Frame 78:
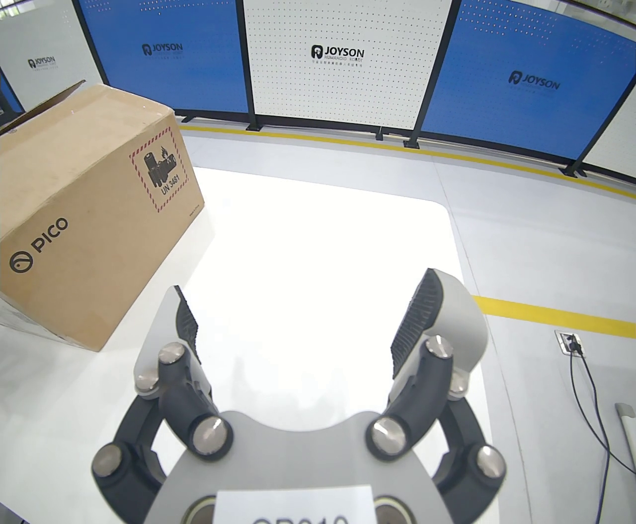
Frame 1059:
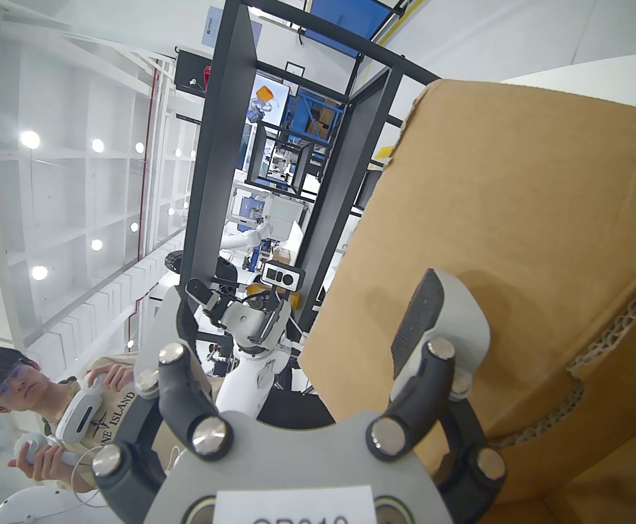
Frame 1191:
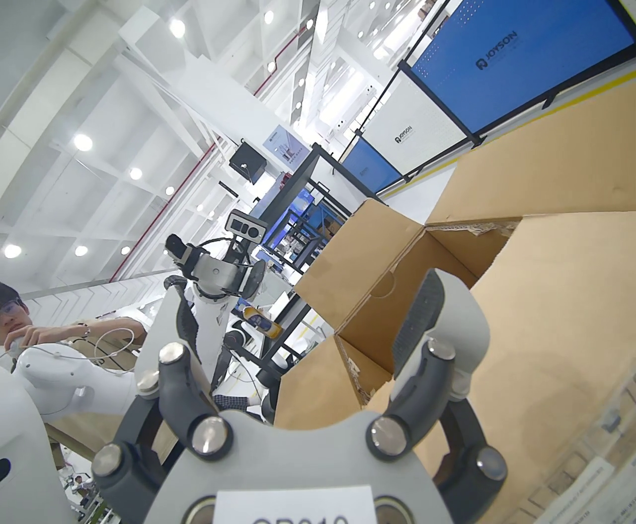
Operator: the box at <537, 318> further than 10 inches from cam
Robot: No
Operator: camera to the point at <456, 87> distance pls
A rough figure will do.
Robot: I'd say 84 inches.
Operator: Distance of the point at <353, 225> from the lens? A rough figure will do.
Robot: Approximately 17 inches.
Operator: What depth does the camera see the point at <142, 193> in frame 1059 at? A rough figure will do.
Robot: I'd estimate 180 inches.
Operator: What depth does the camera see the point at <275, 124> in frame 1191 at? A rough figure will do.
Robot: I'd say 148 inches.
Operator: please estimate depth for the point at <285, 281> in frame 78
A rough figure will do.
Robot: About 14 inches from the camera.
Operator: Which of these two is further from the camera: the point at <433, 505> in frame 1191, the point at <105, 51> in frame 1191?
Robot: I'd go with the point at <105, 51> in frame 1191.
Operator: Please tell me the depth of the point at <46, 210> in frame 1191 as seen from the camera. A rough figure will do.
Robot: The point at <46, 210> in frame 1191 sits about 134 inches away.
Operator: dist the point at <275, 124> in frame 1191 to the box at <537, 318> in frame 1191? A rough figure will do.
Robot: Straight line: 169 inches.
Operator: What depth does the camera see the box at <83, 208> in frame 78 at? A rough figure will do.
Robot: I'd say 9 inches.
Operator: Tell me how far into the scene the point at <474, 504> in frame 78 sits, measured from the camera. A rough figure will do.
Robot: The camera is 2 inches from the point at <474, 504> in frame 78.
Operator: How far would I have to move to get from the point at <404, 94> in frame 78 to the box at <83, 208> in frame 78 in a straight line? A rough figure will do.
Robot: Around 96 inches, point to point.
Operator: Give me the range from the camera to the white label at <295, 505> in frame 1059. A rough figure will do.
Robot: Around 2 inches.
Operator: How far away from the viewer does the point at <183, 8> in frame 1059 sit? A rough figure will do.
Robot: That's 100 inches.
